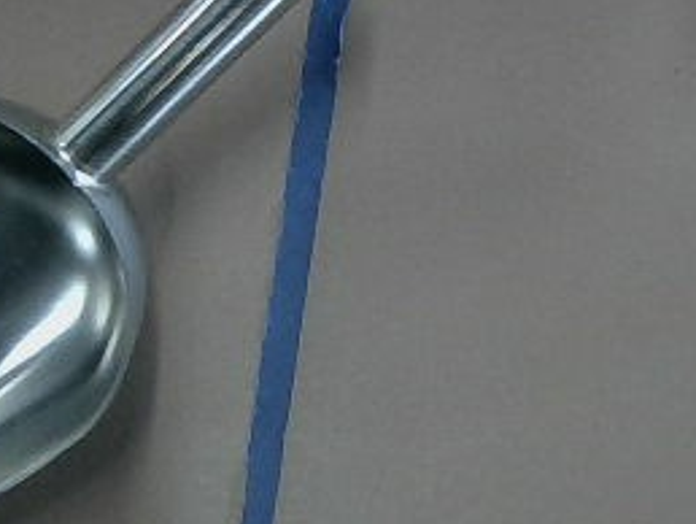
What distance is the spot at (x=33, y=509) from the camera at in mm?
361
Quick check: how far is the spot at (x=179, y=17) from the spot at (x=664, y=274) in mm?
151
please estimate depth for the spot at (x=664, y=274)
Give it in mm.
344
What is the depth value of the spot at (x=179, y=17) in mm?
288
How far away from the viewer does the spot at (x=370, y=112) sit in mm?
338
